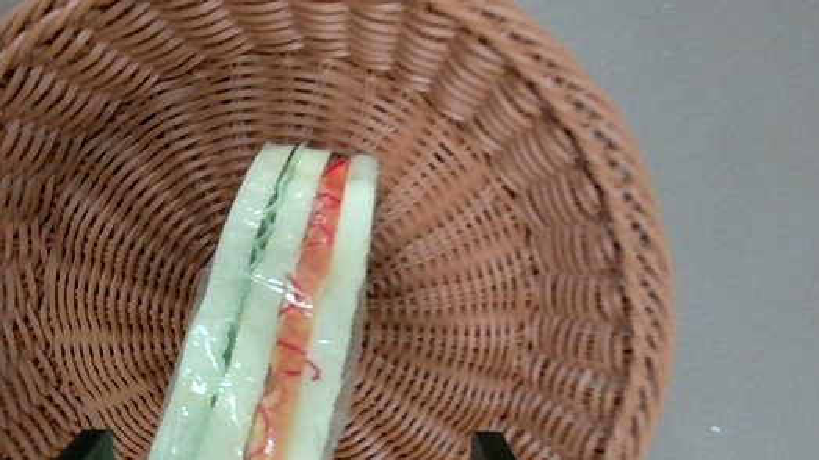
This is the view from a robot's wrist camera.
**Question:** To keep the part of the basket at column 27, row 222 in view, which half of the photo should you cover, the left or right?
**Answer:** right

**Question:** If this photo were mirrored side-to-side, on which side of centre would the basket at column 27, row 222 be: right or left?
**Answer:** right

